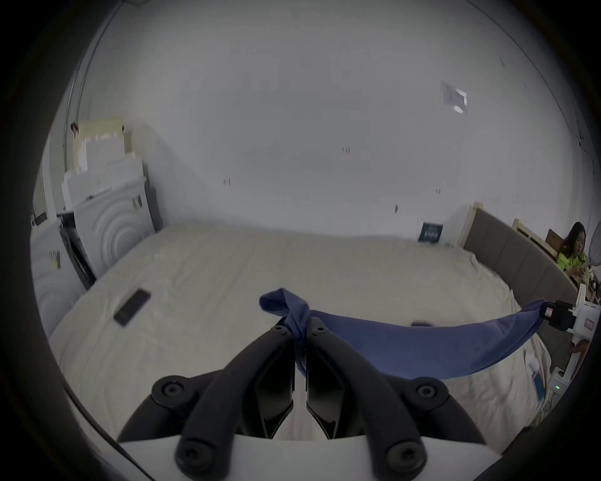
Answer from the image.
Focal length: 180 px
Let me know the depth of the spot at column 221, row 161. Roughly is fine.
872mm
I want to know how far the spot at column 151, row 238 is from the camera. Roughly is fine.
793mm
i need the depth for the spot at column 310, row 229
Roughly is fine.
1026mm
